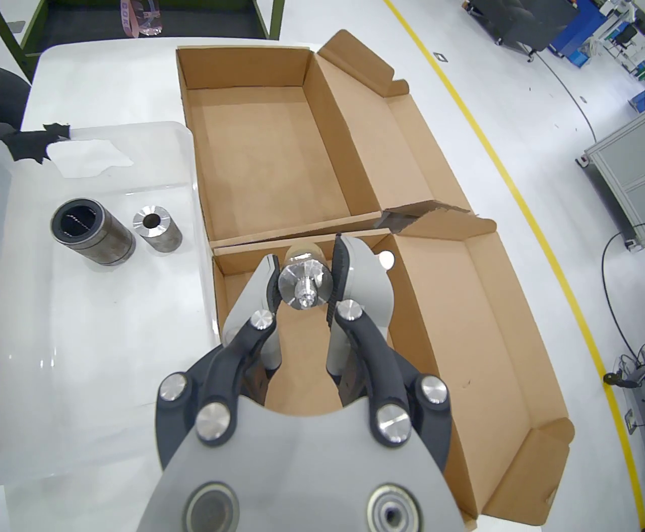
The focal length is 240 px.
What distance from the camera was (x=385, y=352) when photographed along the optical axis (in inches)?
2.94

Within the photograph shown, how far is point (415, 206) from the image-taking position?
30.0cm

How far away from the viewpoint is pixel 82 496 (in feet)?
0.666

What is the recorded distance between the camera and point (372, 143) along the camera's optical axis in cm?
37.4

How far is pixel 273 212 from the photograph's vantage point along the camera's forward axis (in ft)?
1.137

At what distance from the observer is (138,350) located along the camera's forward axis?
0.260 metres

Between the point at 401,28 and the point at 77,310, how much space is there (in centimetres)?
272.2

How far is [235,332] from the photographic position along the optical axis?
0.086 meters

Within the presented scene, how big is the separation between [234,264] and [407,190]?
0.286 metres

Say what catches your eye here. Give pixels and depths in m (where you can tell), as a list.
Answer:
- small metal cylinder [157,229]: 0.257 m
- dark linear bearing [93,232]: 0.223 m
- clear plastic tray [76,313]

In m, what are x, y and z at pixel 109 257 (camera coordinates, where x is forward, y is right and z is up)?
(0.263, -0.232, -0.001)

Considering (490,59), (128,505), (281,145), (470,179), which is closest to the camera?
(128,505)

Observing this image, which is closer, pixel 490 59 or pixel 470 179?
pixel 470 179

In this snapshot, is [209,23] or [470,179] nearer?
[209,23]

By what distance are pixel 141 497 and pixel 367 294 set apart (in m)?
0.317

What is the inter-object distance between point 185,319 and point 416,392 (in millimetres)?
282

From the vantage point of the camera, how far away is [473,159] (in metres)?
1.477

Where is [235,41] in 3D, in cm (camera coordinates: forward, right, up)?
(45.4, -15.9, 42.7)
